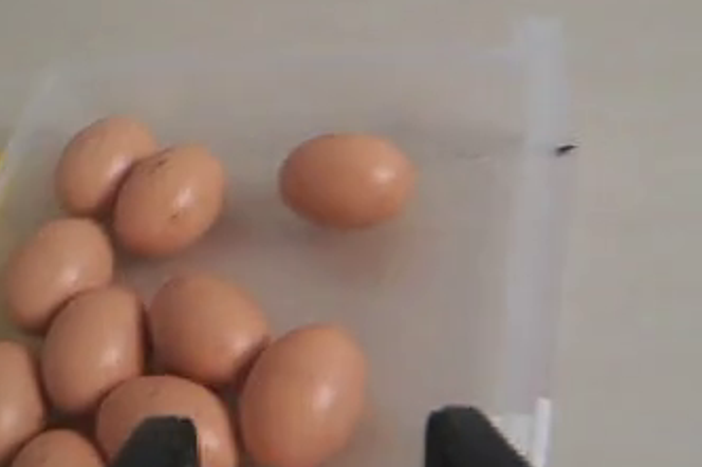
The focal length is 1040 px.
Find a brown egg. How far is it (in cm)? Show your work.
Pixel: (345, 182)
Endpoints: (280, 180), (413, 180)
Apparent size = 413 - 280 = 133 px
Actual size ~ 5.7 cm
Depth = focal length * actual size / apparent size = 1040 * 5.7 / 133 = 44.6 cm
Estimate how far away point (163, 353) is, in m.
0.412
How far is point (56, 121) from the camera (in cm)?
48.8
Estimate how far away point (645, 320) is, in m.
0.412
